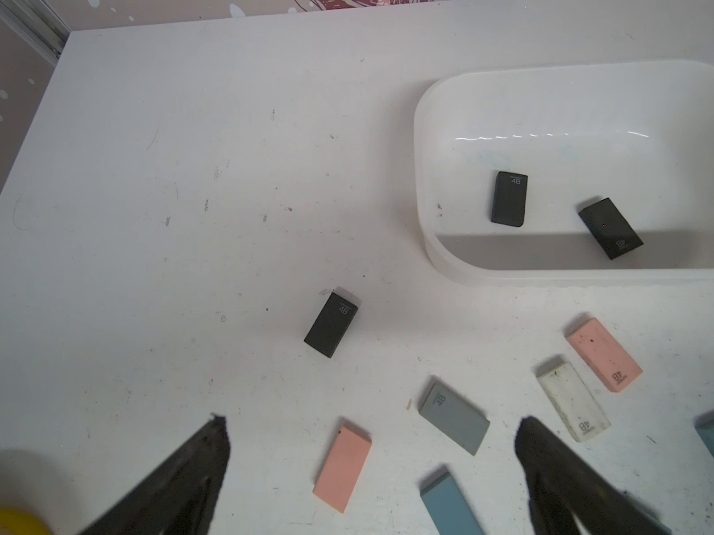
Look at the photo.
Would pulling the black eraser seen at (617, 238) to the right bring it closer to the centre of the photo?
no

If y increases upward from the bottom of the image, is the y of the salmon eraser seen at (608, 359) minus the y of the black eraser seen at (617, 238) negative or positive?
negative

